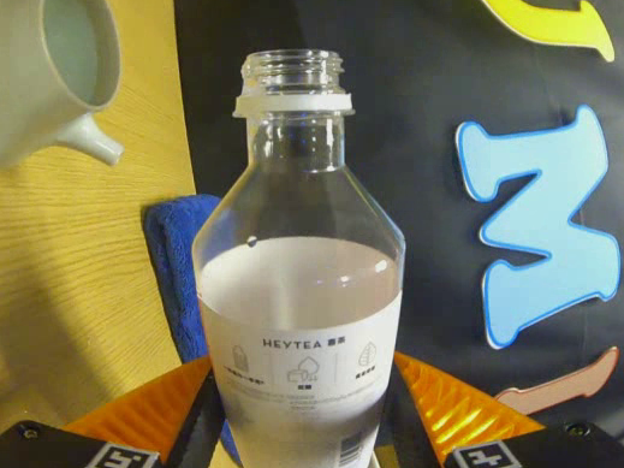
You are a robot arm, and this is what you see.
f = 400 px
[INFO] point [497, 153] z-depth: 47 cm
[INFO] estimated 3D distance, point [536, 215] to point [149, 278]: 50 cm
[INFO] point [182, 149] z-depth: 43 cm
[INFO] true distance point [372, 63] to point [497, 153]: 22 cm
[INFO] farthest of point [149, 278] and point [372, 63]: Point [372, 63]
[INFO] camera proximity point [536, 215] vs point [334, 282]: Point [334, 282]
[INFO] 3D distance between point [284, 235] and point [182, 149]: 38 cm
